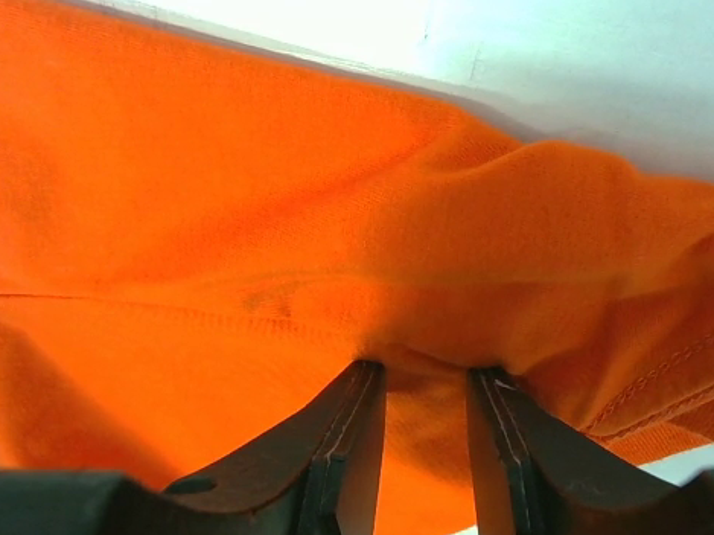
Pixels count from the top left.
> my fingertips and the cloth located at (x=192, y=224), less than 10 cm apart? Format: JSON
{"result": true}
